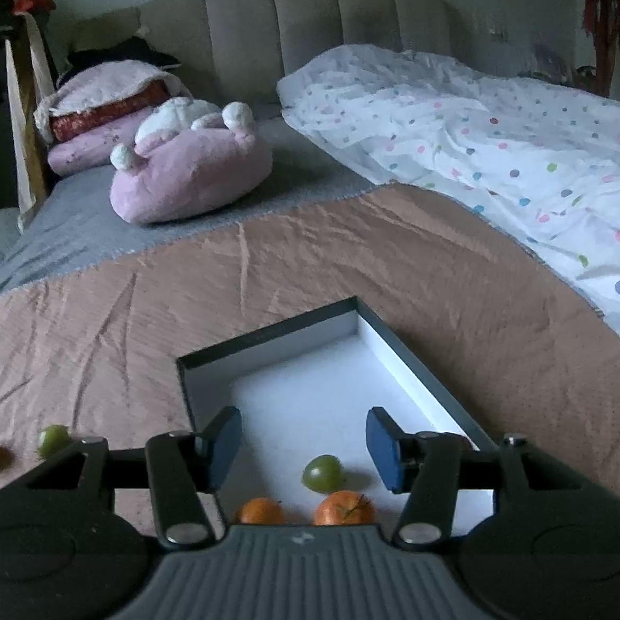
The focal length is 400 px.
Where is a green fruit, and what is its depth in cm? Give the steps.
Pixel: (324, 472)
Edges: (304, 469), (344, 478)
Span in pixels = √((344 - 304)² + (478 - 469)²) = 41 px
Physical span ≈ 2.7 cm
Distance = focal length · physical span / span in pixels = 400 · 2.7 / 41 = 26.3 cm
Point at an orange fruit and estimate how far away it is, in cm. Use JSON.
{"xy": [344, 506], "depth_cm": 22.0}
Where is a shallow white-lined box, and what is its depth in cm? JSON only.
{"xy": [303, 379], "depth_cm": 34.7}
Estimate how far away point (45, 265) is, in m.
0.584
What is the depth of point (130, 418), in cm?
32.9
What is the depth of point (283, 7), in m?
1.440
